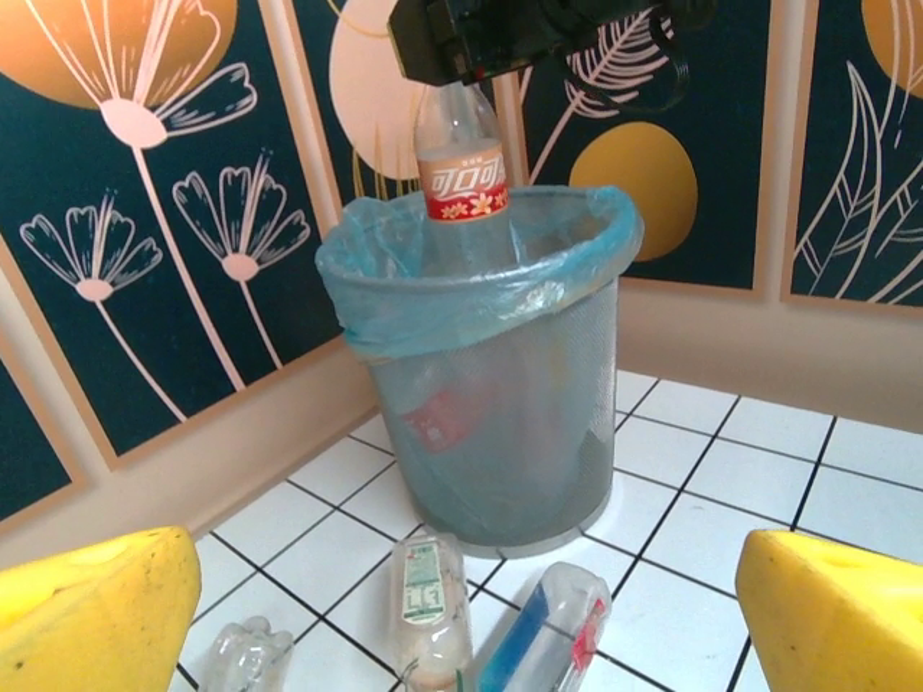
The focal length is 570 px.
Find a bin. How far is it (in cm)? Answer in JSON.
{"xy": [492, 366], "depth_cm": 41.2}
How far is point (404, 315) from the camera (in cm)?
39.9
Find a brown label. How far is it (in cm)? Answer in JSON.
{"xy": [463, 186], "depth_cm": 37.1}
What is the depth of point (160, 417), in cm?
59.8
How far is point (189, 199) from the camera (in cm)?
58.3
